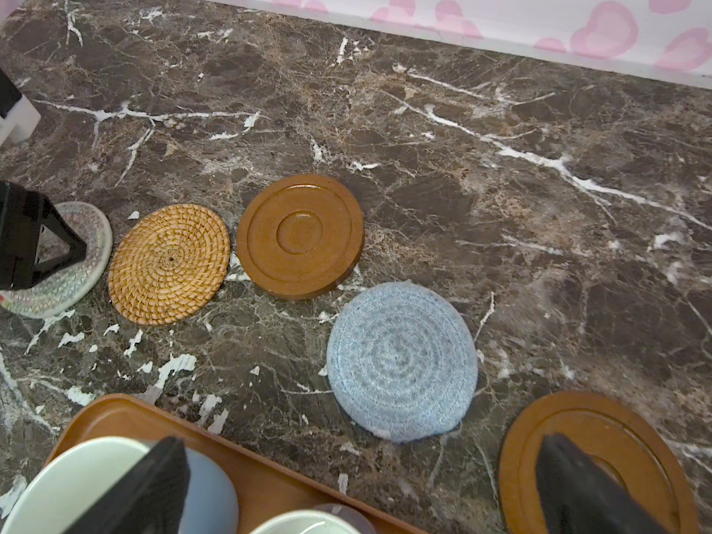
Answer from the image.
Based on this wrist cam shot, is the light blue cup at [210, 512] left of where the TCP is now? yes
How much farther forward along the gripper's axis is the light blue cup at [210, 512] than the fingertips? No need to be exact. 0.06 m
tcp to the brown coaster at [596, 428] along the approach axis, how far
No need to be exact. 0.11 m
